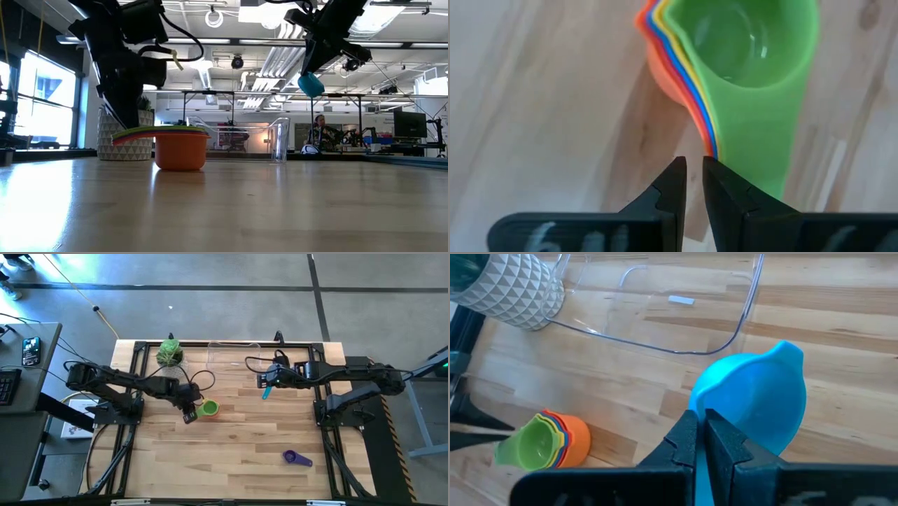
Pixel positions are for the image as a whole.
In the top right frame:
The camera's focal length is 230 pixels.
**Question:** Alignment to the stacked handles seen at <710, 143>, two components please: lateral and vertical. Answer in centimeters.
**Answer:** right by 0.6 cm; up by 1.4 cm

